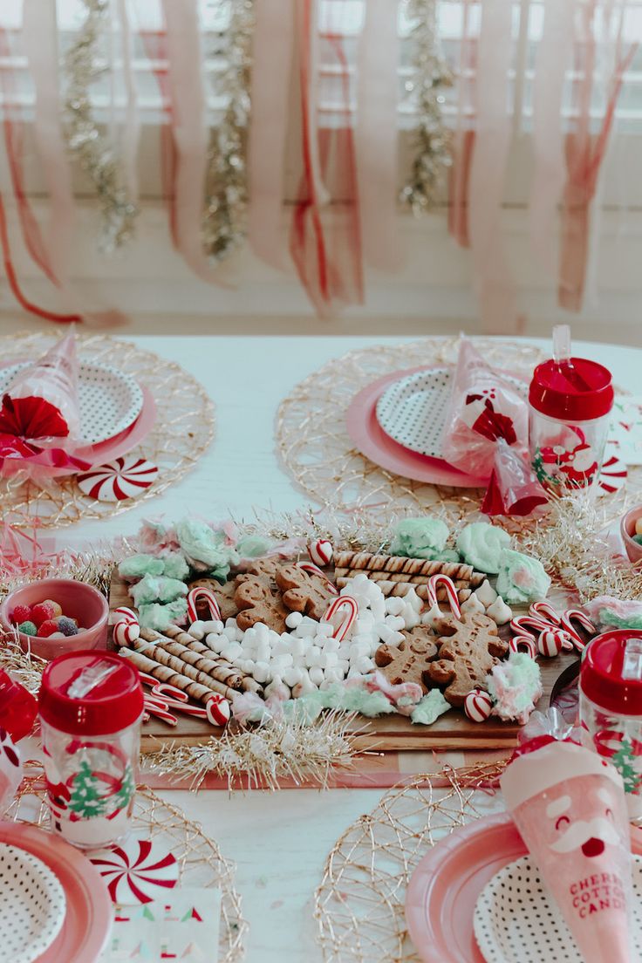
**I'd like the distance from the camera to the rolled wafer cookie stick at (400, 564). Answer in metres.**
1.80 metres

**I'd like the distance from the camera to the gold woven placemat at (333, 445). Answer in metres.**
2.09 metres

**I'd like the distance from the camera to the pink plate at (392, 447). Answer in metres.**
2.07 metres

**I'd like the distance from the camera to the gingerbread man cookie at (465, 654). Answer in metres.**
1.67 metres

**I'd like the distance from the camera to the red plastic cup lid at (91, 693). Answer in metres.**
1.47 metres

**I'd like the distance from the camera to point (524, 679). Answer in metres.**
1.64 metres

